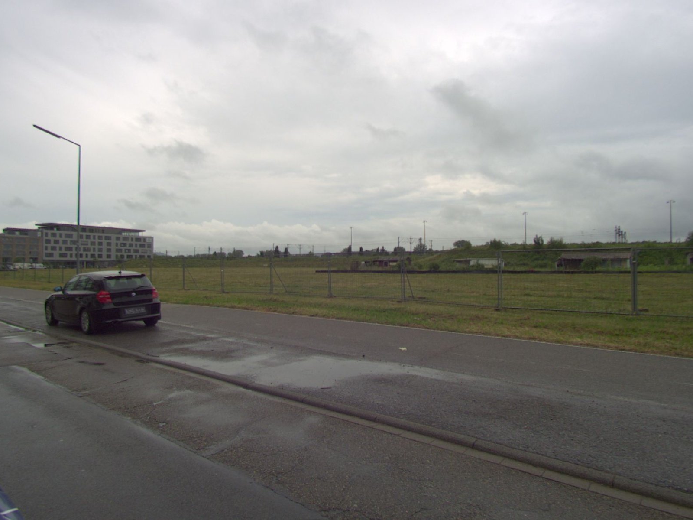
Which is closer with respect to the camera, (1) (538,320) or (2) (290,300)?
(1) (538,320)

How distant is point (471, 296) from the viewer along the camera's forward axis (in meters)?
20.3

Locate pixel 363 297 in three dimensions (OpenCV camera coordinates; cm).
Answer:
(73, 161, 1945)

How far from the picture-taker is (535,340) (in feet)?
28.9

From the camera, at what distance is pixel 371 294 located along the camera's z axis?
21.3 meters

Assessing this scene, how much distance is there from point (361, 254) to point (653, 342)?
34.9 feet

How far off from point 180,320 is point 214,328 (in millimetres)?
2005

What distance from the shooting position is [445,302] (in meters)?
16.8

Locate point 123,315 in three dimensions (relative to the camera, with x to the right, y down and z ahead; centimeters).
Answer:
(-509, 123, 952)

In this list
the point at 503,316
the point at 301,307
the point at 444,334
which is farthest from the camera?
the point at 301,307

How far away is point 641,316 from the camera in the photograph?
12.3 m

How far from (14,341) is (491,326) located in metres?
11.0

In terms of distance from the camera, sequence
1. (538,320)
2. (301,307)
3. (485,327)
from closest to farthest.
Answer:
(485,327) → (538,320) → (301,307)

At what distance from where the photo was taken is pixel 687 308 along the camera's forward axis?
46.9 feet

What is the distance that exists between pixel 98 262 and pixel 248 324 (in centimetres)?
2462

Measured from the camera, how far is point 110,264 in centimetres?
2943

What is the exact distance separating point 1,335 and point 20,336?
60 centimetres

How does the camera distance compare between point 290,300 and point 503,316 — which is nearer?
point 503,316

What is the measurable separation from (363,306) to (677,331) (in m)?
8.01

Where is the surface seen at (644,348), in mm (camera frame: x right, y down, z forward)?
(5208, 1510, 7981)

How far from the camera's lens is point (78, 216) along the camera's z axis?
23.9 metres

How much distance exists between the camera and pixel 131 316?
9.74 m
